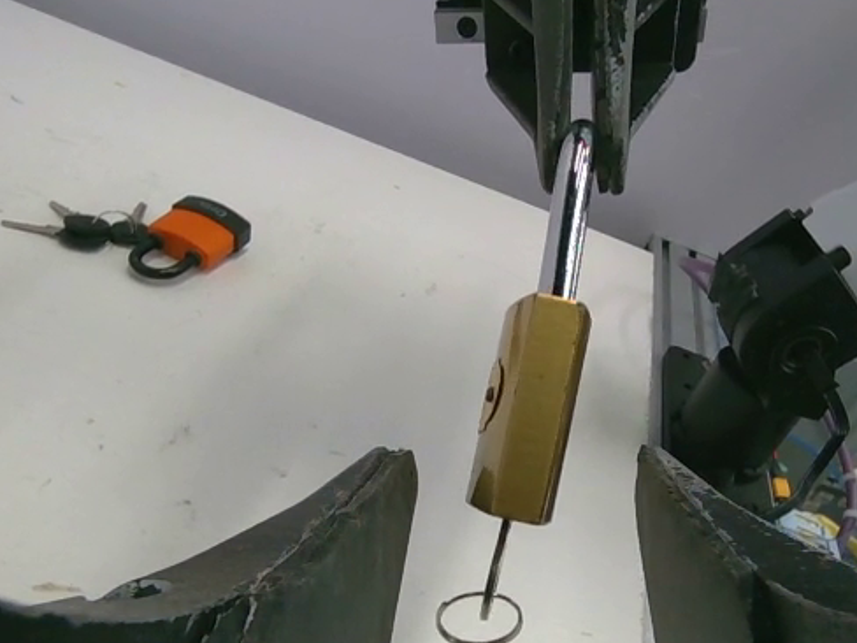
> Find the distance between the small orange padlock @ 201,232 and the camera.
About 16.1 in from the camera.
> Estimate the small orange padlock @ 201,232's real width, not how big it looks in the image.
Maybe 1.6 in.
